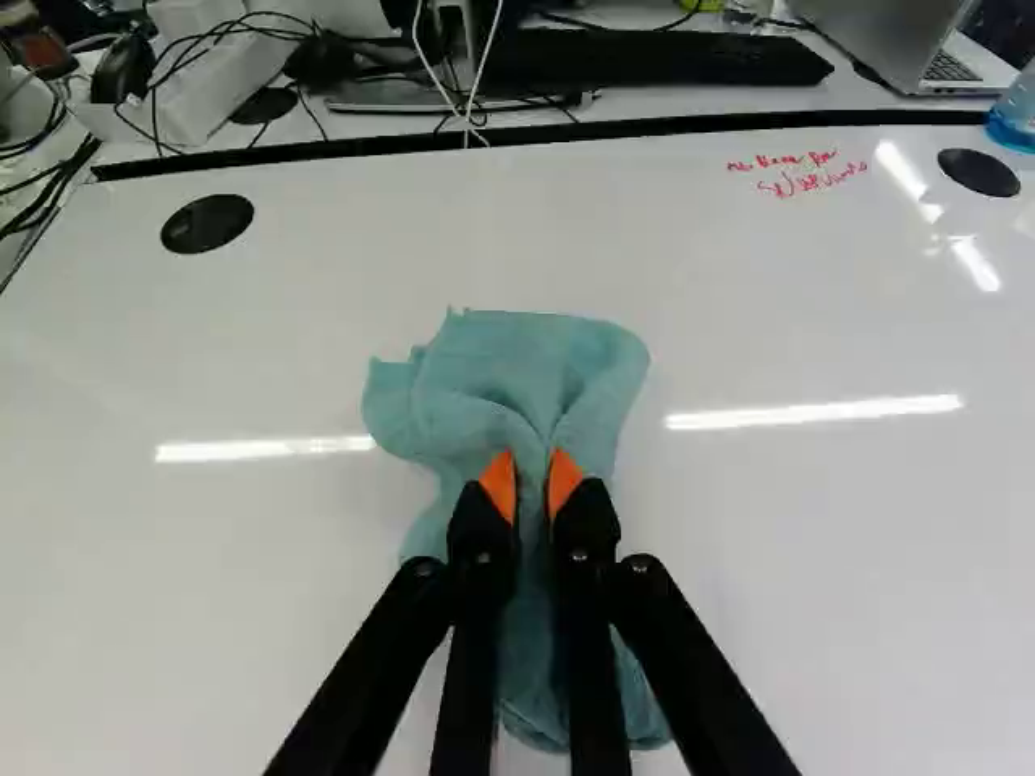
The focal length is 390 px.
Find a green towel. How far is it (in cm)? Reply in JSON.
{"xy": [529, 383], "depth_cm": 21.3}
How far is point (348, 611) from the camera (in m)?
0.22
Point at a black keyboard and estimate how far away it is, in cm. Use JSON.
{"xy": [529, 60], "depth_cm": 45.4}
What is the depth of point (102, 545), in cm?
23.6
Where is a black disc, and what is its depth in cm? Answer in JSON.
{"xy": [211, 222], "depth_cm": 38.0}
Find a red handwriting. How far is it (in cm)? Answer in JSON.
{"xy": [788, 186], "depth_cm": 39.3}
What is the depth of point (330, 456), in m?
0.26
